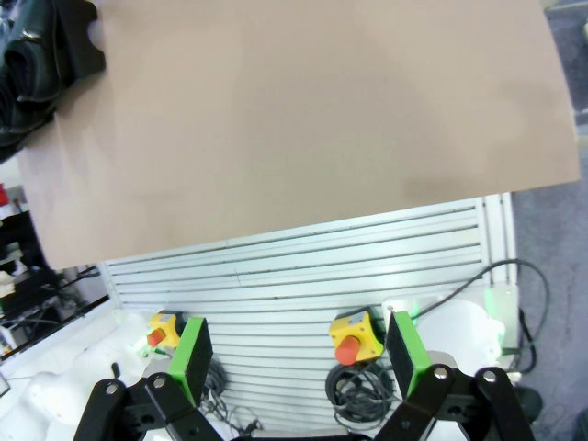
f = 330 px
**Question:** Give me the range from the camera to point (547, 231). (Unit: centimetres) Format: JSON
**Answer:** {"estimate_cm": 98.1}

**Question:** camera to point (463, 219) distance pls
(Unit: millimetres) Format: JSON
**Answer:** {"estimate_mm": 480}

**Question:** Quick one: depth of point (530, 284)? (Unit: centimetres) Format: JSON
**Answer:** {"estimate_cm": 102.8}

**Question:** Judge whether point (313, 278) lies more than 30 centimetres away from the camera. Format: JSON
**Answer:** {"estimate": true}

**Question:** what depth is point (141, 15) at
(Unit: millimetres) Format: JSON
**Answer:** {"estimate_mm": 434}

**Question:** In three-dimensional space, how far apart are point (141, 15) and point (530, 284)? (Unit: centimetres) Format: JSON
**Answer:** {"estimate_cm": 142.0}

